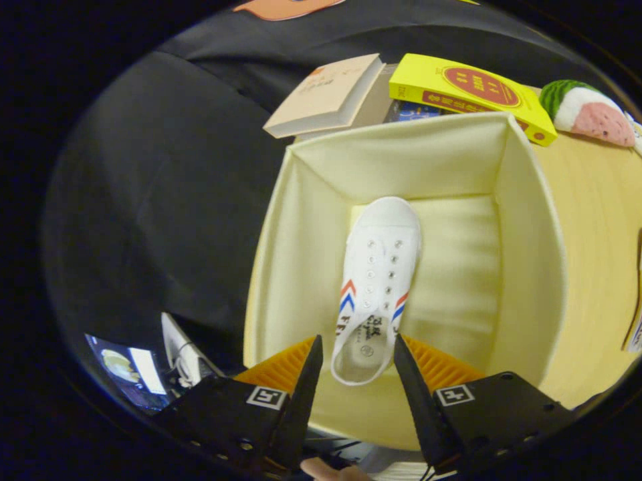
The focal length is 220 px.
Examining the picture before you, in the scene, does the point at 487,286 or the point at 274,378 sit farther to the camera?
the point at 487,286

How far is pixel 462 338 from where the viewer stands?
0.18 meters

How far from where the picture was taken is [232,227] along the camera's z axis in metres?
0.72

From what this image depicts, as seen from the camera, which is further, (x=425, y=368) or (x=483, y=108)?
(x=483, y=108)

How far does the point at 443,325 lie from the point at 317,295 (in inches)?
5.93

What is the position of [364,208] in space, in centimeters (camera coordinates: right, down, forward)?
(5.6, -4.8, 27.8)

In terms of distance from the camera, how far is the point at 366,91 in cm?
25.6

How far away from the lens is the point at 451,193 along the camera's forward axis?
21.6 cm

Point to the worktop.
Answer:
(604, 220)

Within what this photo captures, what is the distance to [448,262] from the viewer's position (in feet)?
0.73

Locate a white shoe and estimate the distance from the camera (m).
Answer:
(376, 281), 0.232 m

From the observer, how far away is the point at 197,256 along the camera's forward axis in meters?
0.66

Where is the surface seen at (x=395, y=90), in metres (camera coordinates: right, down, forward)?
(0.089, -0.247, 0.218)

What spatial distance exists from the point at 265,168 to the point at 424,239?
24.92 inches

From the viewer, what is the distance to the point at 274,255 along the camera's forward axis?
0.18 metres

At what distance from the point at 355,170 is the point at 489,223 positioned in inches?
6.95

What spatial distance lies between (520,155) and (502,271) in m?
0.16

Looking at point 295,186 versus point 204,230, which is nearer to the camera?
point 295,186

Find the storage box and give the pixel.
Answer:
[531, 267]

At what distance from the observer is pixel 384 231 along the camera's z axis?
23.7 cm
